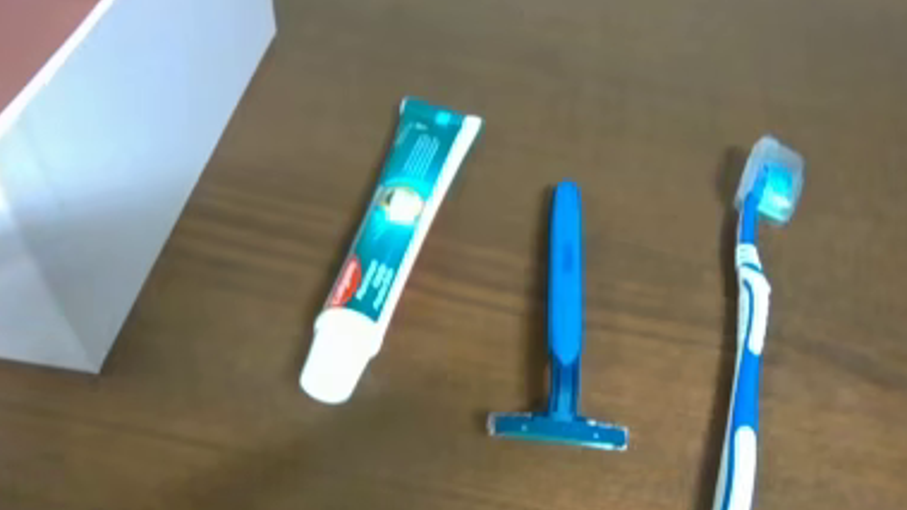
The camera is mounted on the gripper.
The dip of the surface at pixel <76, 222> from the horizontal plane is 88 deg.
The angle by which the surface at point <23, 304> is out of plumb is 1 deg.
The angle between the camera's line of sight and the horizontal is 49 deg.
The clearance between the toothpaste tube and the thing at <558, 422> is 3.9 centimeters.
